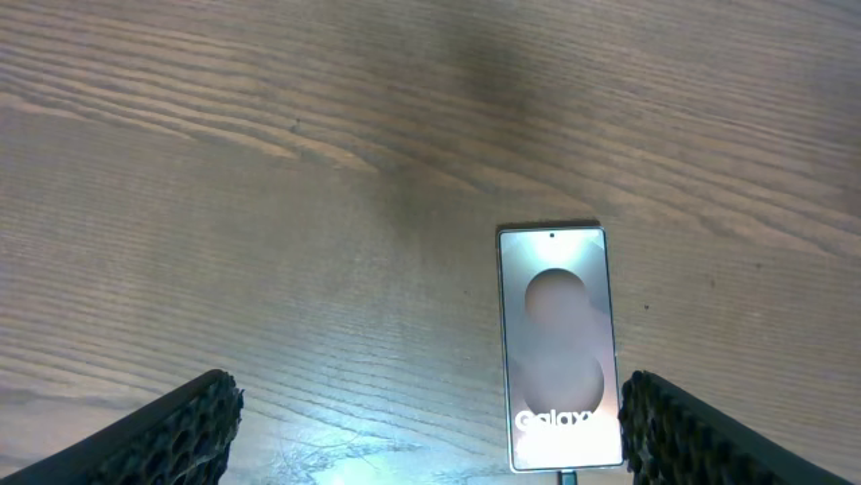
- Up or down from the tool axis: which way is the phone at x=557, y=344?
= down
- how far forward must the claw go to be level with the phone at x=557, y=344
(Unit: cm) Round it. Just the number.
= 17
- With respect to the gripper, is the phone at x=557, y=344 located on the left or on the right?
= right
